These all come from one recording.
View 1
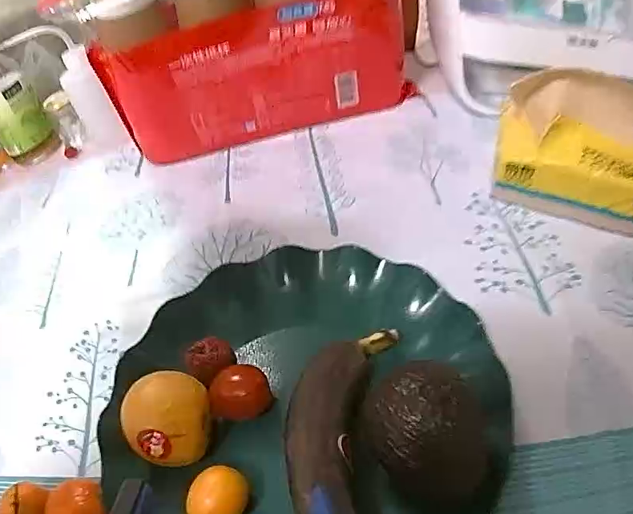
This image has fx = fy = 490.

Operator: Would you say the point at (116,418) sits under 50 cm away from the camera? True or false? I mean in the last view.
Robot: True
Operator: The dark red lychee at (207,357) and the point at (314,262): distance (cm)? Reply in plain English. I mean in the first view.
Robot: Around 10.0 cm, point to point.
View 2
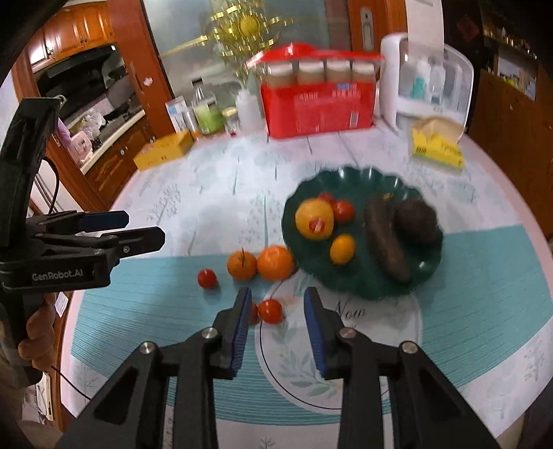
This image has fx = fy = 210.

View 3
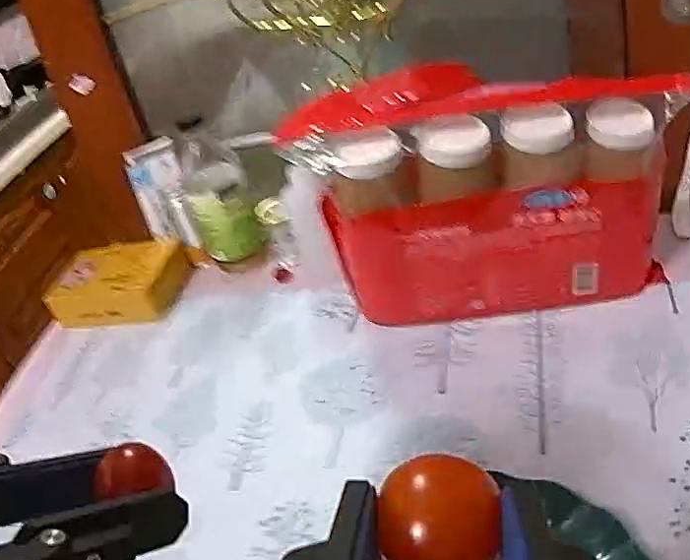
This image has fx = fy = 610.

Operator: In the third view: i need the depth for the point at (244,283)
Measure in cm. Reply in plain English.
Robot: Estimated at 70.7 cm.
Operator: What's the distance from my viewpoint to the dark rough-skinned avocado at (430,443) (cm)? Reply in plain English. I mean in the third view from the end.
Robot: 21.3 cm or so.
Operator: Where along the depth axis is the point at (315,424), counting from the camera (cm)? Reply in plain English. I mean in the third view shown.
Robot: It's 51.1 cm away.
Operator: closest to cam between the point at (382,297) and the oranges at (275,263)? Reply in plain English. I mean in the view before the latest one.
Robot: The nearer one is the point at (382,297).
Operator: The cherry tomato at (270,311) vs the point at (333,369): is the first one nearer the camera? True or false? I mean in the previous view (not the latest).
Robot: False
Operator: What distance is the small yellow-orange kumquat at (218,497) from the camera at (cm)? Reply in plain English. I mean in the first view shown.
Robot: Its depth is about 22.4 cm.
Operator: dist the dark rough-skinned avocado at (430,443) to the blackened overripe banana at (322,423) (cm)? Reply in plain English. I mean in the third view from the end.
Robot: Around 5.7 cm, point to point.
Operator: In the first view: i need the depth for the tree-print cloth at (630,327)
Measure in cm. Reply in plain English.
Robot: 29.7 cm, roughly.
